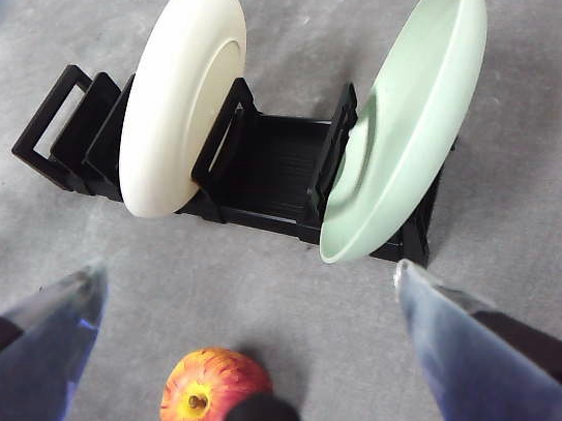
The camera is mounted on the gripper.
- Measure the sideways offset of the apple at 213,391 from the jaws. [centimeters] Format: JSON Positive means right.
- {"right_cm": -2.5}
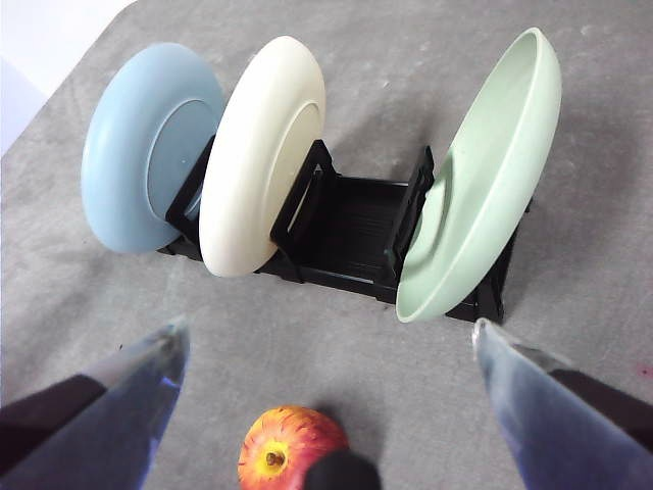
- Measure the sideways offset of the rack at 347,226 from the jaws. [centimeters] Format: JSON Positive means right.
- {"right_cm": 1.3}
